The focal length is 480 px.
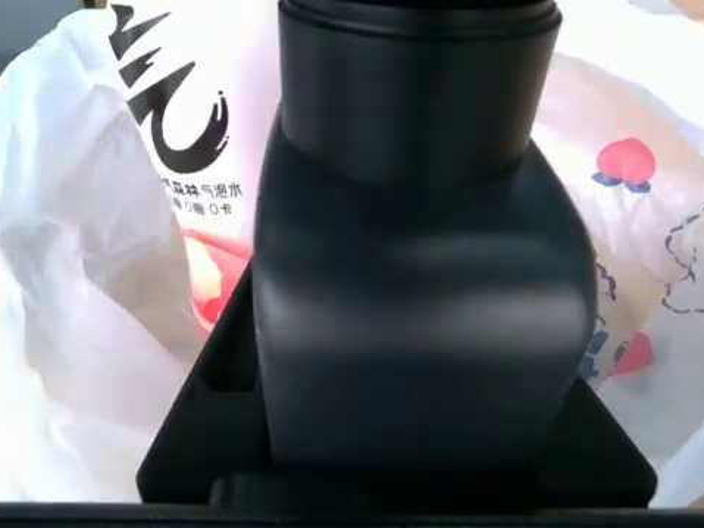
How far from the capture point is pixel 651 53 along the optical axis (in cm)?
21.2

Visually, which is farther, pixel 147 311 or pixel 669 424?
pixel 147 311

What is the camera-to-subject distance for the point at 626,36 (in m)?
0.215

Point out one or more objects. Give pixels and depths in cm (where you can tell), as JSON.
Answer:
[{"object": "bag", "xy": [55, 294], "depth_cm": 17.6}, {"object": "scanner", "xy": [409, 280]}]

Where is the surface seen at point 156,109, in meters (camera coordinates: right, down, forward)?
(-0.062, -0.049, 0.150)

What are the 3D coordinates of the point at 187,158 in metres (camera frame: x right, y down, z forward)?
(-0.055, -0.035, 0.159)

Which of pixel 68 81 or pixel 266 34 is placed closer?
pixel 266 34

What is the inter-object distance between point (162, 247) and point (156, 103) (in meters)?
0.092

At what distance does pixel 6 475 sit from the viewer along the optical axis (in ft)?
0.465

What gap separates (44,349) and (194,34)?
0.380 feet

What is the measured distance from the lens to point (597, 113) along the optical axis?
0.761ft

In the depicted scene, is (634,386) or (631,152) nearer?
(634,386)

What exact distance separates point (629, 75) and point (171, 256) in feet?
0.711

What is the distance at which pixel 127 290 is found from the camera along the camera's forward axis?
0.213 metres

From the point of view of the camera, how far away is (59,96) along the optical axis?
195 mm

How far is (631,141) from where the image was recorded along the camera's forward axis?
237 millimetres

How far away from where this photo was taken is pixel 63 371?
0.164 metres
